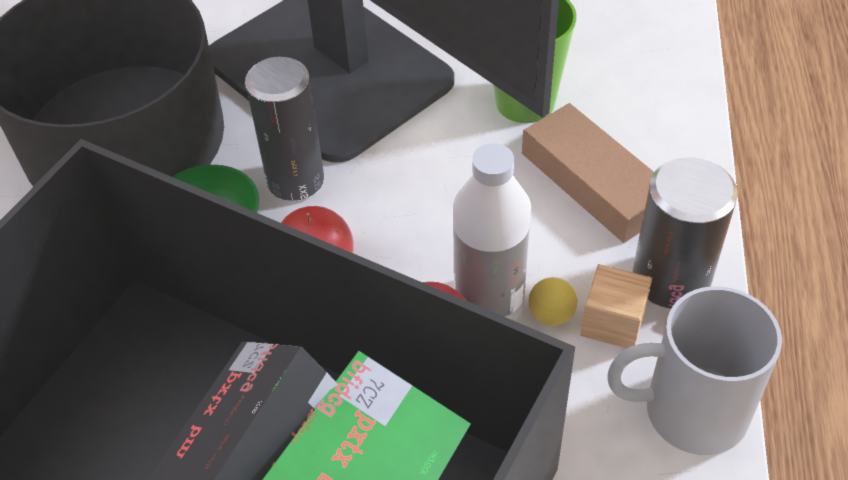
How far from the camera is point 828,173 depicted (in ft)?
6.64

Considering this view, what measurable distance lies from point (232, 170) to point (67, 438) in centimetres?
27.4

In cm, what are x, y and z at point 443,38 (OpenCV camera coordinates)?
(1.6, -16.6, 90.2)

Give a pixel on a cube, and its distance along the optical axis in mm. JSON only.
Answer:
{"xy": [615, 306], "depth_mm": 861}

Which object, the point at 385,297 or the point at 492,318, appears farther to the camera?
the point at 385,297

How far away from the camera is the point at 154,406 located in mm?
865

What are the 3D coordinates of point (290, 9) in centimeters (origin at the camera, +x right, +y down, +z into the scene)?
(-14.0, -24.2, 114.9)

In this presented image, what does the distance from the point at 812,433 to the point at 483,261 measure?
3.490 feet

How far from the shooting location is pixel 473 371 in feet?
2.52

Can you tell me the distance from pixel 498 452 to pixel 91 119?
525 millimetres

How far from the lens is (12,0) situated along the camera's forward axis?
1.19m

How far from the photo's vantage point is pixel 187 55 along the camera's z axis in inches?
42.20

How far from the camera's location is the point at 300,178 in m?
0.97

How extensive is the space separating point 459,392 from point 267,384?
195 millimetres

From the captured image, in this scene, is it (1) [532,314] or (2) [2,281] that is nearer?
(2) [2,281]

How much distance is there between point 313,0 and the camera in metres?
1.05

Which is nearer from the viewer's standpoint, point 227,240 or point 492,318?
point 492,318

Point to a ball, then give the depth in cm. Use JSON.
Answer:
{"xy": [552, 301], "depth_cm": 87.6}

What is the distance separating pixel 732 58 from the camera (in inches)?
87.46
